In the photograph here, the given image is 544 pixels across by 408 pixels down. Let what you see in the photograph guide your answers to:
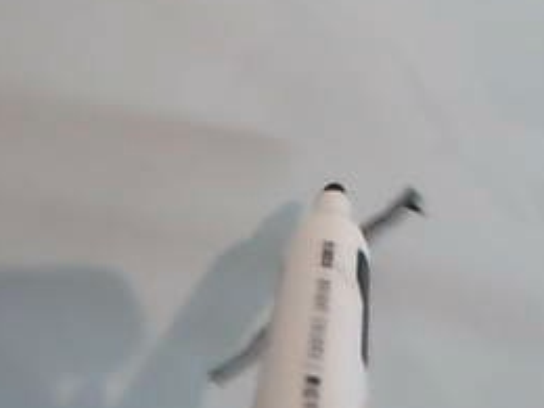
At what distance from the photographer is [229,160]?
0.24 meters

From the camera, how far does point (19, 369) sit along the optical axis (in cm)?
29.2

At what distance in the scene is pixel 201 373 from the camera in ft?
0.84

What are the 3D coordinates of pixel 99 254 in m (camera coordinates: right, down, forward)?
(-0.046, 0.013, 0.264)

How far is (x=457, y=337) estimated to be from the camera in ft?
0.73

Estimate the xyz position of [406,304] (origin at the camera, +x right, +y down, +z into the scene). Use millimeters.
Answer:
(32, 24, 226)

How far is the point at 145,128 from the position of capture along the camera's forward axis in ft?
0.83

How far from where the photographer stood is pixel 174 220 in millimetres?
252

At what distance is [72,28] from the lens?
10.18 inches

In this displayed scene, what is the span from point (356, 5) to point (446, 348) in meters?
0.09

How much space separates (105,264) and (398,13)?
104 millimetres

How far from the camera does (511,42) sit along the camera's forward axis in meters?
0.22

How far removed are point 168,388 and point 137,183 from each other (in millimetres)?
55

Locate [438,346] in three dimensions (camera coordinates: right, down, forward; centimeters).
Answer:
(3.9, 3.4, 22.4)

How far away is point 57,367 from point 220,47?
10.5cm

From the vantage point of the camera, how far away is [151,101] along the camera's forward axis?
0.25 meters
